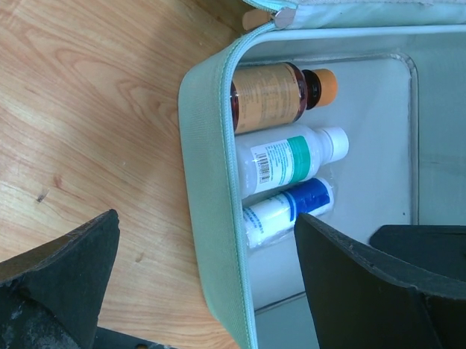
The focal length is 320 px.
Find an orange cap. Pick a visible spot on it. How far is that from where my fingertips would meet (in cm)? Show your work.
Where the fingertips would meet: at (206, 219), depth ≈ 14.9 cm
Orange cap: at (327, 78), depth ≈ 23.8 cm
Ahead = object depth − fingertip depth = 23.8 − 14.9 = 8.9 cm
Right of the fingertips ≈ 8.9 cm
Down from the fingertips ≈ -9.4 cm
Straight-line distance = √(ahead² + right² + down²) = √(8.9² + 8.9² + (-9.4)²) = 15.7 cm
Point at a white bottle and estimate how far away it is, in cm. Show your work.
Pixel: (283, 153)
Edges: (284, 126), (297, 181)
Apparent size = √((297 − 284)² + (181 − 126)²) = 57 px
Actual size ≈ 4.1 cm
Distance from the camera = focal length × actual size / apparent size = 320 × 4.1 / 57 = 23.0 cm
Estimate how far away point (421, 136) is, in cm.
31.9
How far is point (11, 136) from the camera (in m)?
0.204
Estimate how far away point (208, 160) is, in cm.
19.4
